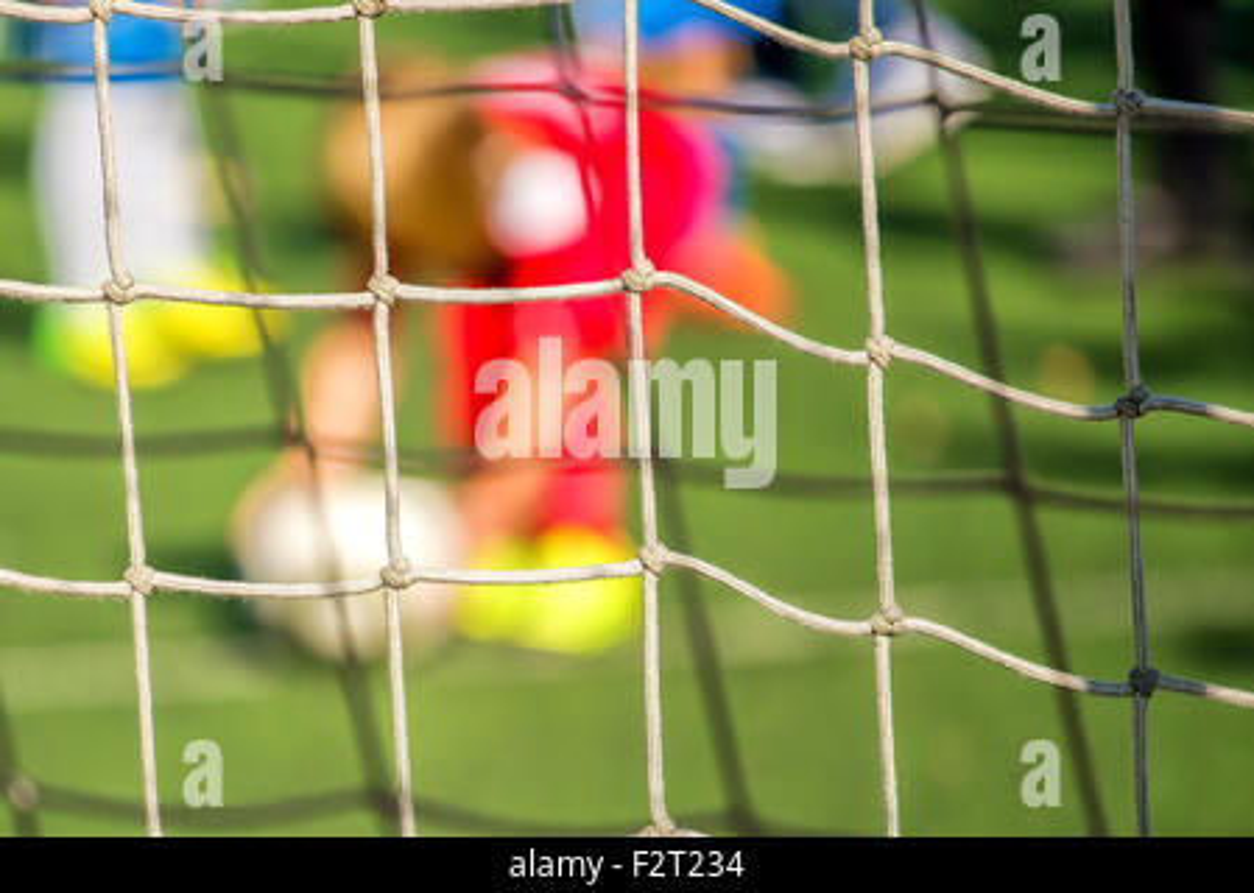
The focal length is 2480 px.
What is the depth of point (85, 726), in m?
2.13
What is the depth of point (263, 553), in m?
2.27
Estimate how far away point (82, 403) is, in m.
2.68
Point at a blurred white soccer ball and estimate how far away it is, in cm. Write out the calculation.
Location: (347, 556)
Edges: (230, 537), (453, 590)
Size in the image = sqrt((453 - 230)^2 + (590 - 537)^2) = 229 px
True size ≈ 21.0 cm
Depth = focal length * true size / size in the image = 2480 * 21.0 / 229 = 227.4 cm
